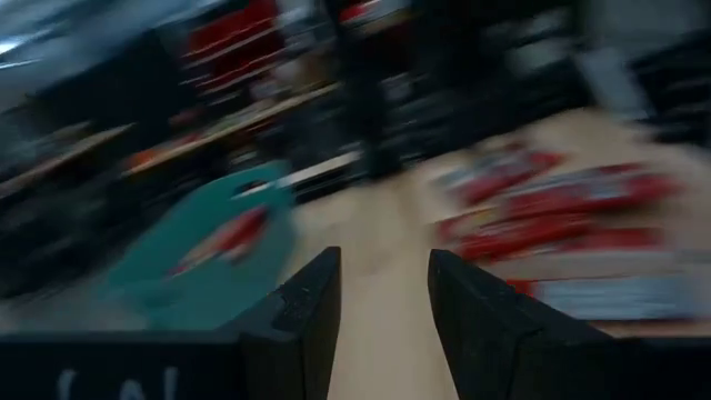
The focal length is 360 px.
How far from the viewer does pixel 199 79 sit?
130.19 inches

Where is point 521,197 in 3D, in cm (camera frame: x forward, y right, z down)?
(41.2, 18.8, -0.7)

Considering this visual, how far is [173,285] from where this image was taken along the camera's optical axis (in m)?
0.39

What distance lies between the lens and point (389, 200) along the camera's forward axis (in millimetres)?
589

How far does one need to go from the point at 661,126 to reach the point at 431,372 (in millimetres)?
450

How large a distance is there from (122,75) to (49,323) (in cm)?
218.0

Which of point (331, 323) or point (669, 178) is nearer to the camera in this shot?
point (331, 323)

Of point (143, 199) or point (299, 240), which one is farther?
point (143, 199)

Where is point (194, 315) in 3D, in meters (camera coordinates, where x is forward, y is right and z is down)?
(0.417, -0.190, 0.130)

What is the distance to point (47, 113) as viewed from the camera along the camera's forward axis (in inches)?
130.51

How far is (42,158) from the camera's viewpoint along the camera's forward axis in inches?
127.02

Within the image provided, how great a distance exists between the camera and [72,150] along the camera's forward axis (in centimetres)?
325.8

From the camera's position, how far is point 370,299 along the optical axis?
1.342 feet

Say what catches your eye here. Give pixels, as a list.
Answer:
- basket (190, 256)

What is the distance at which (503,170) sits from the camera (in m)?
0.51

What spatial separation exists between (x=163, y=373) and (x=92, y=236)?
13.062 feet

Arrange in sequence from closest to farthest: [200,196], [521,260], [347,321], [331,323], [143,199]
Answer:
1. [331,323]
2. [521,260]
3. [347,321]
4. [200,196]
5. [143,199]

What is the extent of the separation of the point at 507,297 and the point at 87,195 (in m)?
4.08
